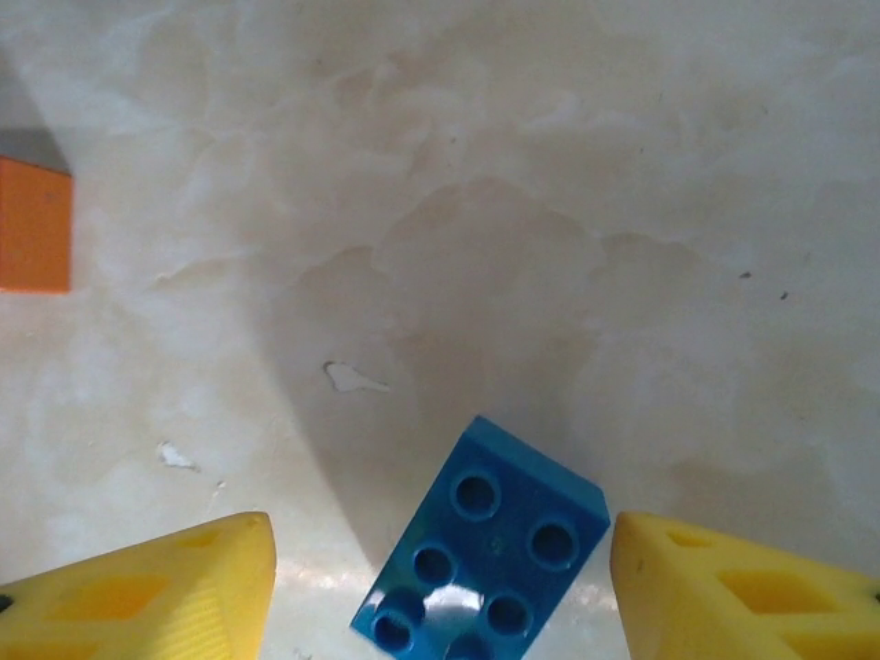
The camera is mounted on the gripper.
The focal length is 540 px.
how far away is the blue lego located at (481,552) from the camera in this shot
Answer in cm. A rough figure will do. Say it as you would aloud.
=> ten centimetres
